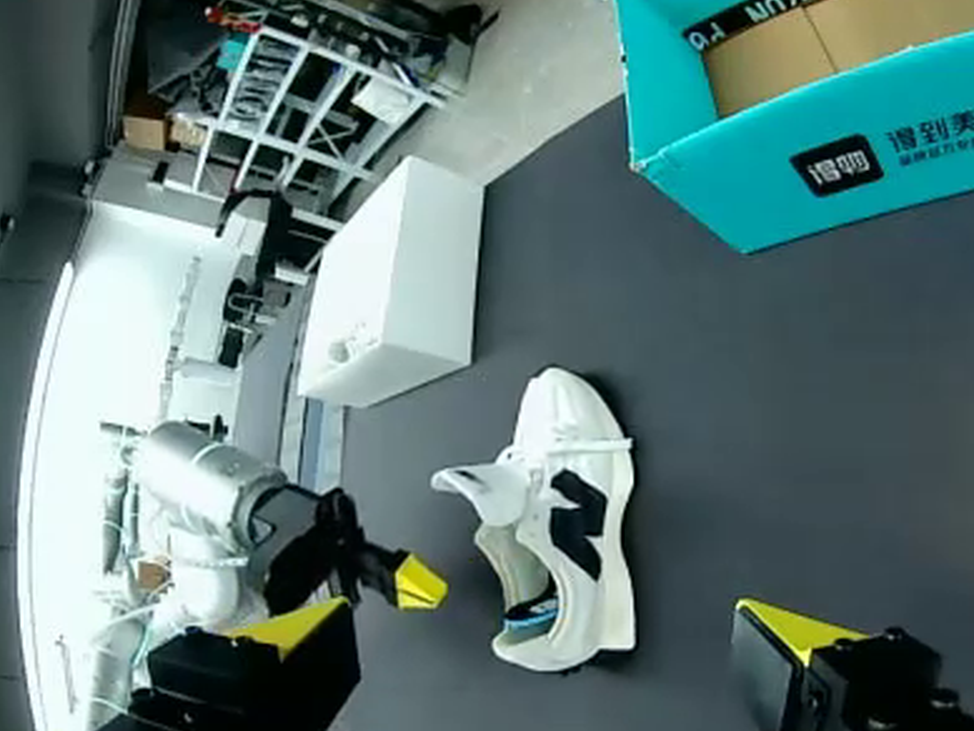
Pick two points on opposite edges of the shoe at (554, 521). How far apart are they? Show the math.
True span ~ 14.1 cm
Endpoints: (480, 548), (629, 494)
Span in pixels = sqrt((629 - 480)**2 + (548 - 494)**2) = 158 px
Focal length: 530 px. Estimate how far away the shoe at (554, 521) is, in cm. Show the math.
Depth = focal length * true span / span in pixels = 530 * 14.1 / 158 = 47.3 cm
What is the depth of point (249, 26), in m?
2.13
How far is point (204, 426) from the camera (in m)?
3.44
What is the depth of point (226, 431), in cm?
331.4
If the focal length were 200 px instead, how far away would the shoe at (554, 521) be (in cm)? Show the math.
Depth = focal length * true span / span in pixels = 200 * 14.1 / 158 = 17.8 cm
